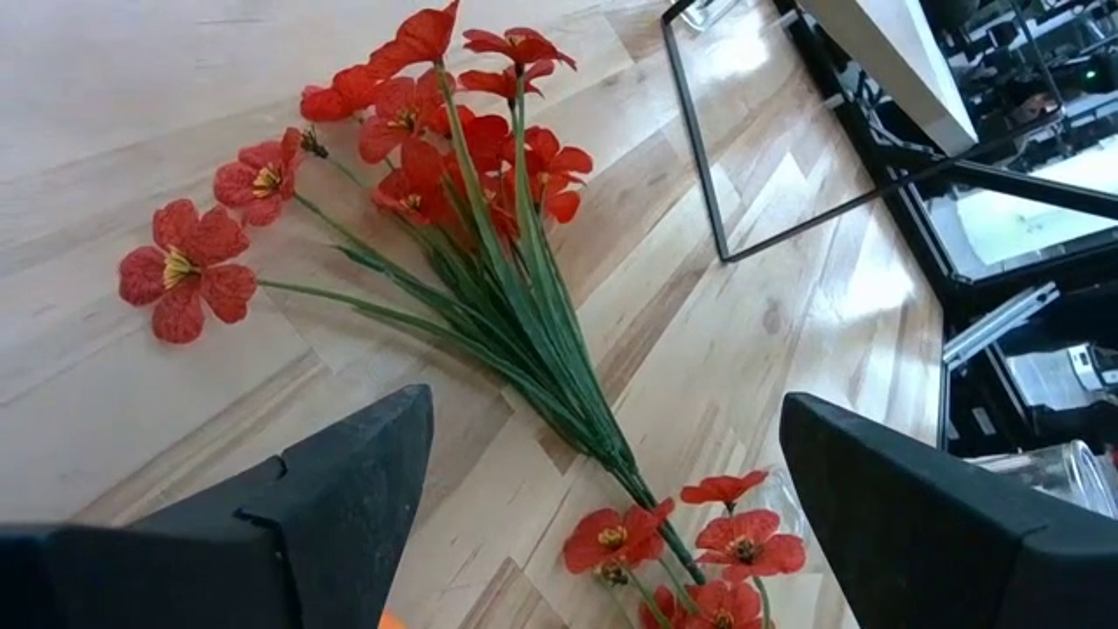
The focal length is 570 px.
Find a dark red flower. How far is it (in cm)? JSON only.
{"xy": [177, 273], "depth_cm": 15.1}
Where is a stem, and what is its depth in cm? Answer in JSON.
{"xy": [647, 594], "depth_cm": 23.3}
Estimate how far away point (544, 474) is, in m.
0.225
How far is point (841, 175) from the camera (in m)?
0.608
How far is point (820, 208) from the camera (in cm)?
53.3
